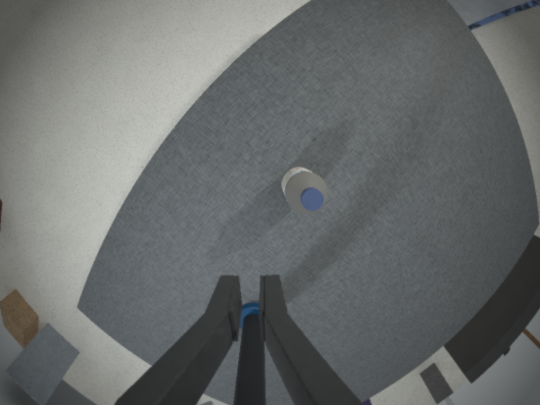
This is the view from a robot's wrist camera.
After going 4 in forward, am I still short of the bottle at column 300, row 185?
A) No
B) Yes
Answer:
B
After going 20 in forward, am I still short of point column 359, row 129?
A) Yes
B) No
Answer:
B
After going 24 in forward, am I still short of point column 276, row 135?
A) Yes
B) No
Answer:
B
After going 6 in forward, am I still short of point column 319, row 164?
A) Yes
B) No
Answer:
A
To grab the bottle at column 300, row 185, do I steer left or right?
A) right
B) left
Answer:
A
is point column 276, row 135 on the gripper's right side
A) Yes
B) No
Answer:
A
